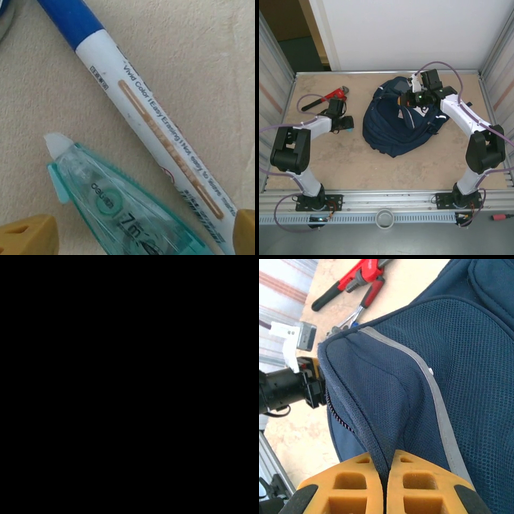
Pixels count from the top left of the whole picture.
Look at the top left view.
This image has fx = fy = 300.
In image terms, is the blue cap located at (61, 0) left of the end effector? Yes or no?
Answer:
yes
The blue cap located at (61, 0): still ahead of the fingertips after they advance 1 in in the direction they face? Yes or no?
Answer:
yes
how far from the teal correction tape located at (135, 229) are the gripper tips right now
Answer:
0.5 cm
